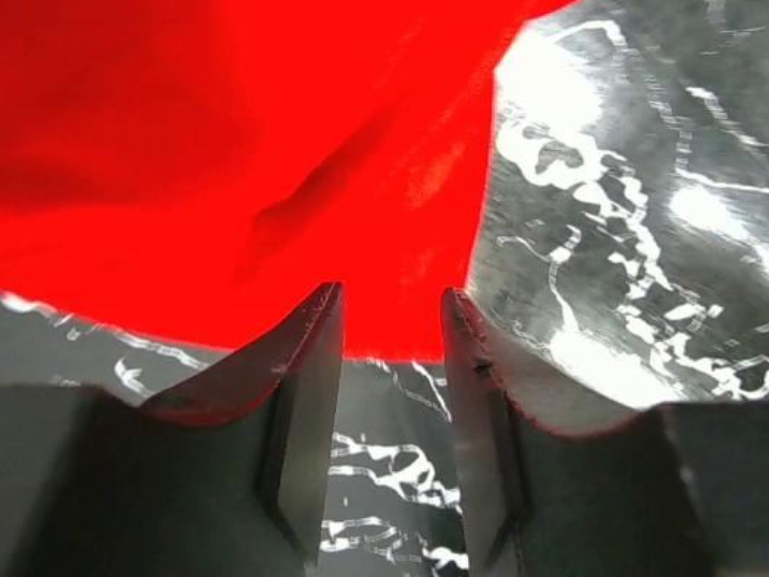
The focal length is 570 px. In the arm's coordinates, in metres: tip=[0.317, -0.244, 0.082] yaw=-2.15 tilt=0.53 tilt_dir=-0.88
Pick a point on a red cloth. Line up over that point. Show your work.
Red cloth: pixel (220, 93)
Going straight down, the gripper lands at: (364, 217)
Error right in the picture ≈ -0.047 m
Error up in the picture ≈ 0.046 m
Picture right, in the arm's axes = (cos(yaw), sin(yaw)) = (cos(-2.15), sin(-2.15)) = (-0.547, -0.837)
Picture up, in the arm's axes = (-sin(yaw), cos(yaw)) = (0.837, -0.547)
Move = error right × picture right + error up × picture up = -0.047 × (-0.547, -0.837) + 0.046 × (0.837, -0.547) = (0.064, 0.014) m
Target = tip + move = (0.317, -0.244) + (0.064, 0.014) = (0.381, -0.230) m
Length of the move = √(0.064² + 0.014²) = 0.066 m
Lined up before moving (within 0.02 m)? 0.066 ≥ 0.02, so no
